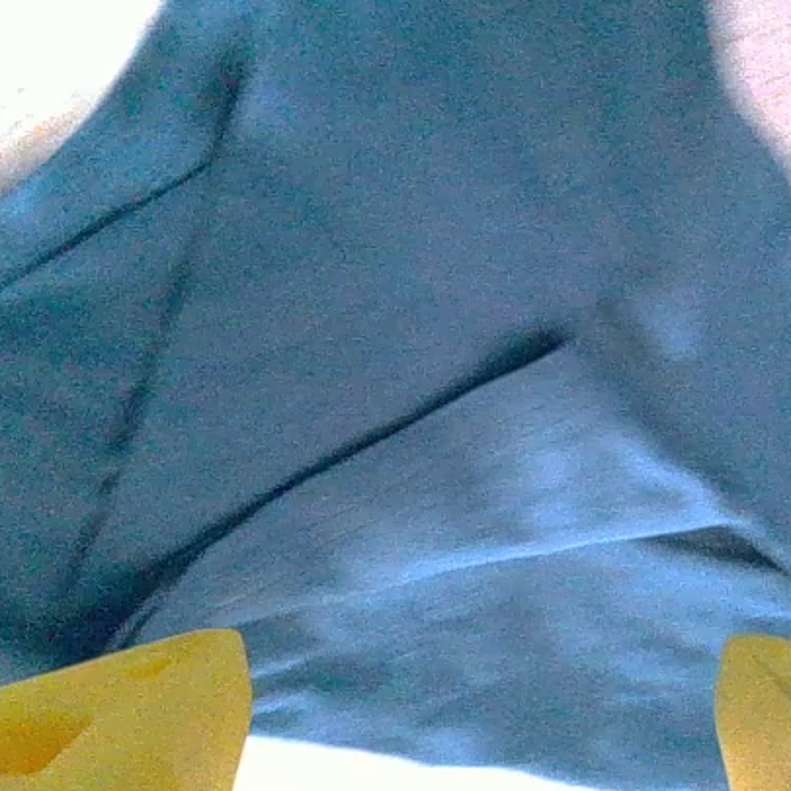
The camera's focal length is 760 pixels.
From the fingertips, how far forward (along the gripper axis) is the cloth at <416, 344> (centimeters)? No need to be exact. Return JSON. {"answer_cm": 13}
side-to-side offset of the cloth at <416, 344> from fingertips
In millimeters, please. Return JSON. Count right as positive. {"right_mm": -18}
